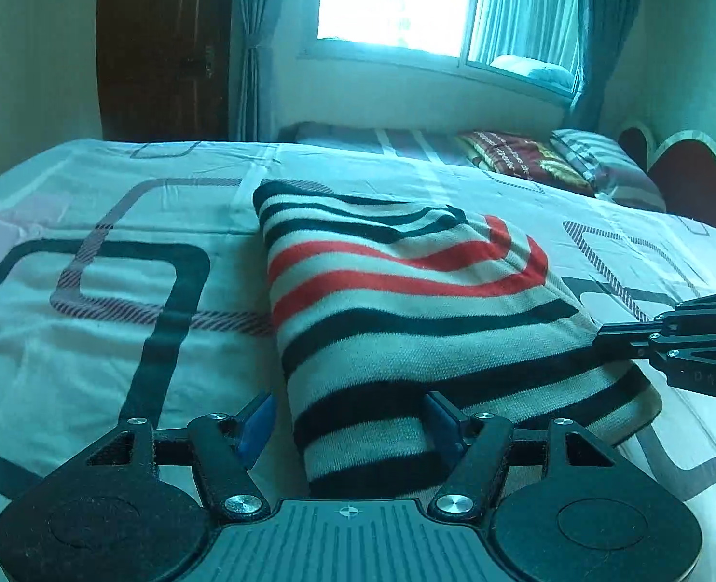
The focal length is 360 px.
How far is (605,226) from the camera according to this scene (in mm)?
517

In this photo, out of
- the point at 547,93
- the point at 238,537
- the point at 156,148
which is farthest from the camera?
the point at 547,93

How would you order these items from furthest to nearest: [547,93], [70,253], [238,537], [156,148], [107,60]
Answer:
[547,93] → [107,60] → [156,148] → [70,253] → [238,537]

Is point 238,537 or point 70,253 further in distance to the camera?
point 70,253

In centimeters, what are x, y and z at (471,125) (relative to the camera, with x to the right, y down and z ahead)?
(63.8, -94.2, 182.4)

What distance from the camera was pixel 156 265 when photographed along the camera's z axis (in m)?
0.277

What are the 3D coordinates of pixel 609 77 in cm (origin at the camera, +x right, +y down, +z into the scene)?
(152.2, -132.4, 149.9)

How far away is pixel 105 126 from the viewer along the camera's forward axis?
5.102 ft

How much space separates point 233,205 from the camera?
383mm

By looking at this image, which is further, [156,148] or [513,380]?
[156,148]

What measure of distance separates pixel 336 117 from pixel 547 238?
1.622 meters

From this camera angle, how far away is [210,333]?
0.742ft

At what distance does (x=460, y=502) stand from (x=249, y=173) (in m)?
0.479

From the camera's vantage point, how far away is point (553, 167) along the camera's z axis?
1.363 metres

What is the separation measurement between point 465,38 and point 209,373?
6.956 ft

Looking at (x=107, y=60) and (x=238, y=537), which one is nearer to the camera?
(x=238, y=537)

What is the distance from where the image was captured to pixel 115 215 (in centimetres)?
34.0

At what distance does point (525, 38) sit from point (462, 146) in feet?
6.657

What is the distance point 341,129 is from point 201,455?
187.0 centimetres

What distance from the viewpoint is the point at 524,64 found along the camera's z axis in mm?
1951

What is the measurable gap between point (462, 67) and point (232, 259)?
1.916m

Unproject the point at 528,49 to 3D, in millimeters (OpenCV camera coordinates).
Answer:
(1573, -2250, 2512)

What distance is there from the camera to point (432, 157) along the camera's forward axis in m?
1.557
